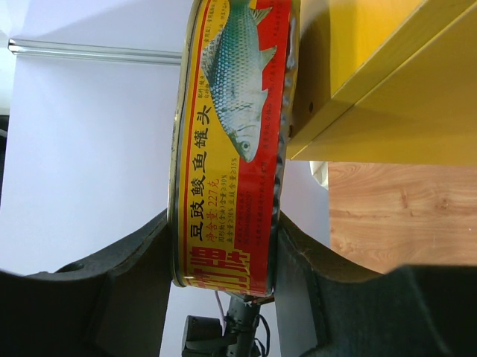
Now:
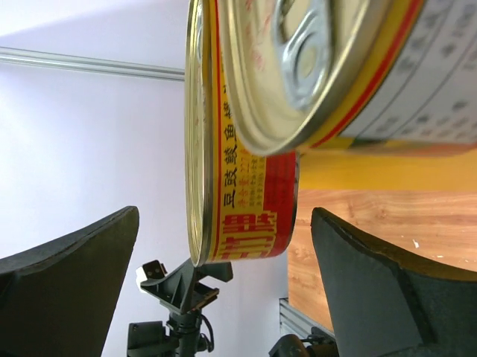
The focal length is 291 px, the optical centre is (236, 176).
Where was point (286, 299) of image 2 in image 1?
hidden
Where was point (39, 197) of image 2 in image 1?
[84, 185]
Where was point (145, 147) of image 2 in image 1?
hidden
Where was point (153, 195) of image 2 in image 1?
hidden
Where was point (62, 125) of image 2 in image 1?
[105, 116]
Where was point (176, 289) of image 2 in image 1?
hidden
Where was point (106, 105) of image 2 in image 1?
[145, 95]
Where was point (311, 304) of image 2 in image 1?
hidden
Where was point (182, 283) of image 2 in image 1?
hidden
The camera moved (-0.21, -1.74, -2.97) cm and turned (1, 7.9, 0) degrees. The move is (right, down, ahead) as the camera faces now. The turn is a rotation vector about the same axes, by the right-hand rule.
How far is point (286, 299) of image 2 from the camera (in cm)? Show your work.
Match in image 1: hidden, so can't triangulate
Estimated depth ≈ 94.2 cm
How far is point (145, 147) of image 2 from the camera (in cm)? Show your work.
Match in image 1: hidden, so can't triangulate
Estimated depth ≈ 89.2 cm
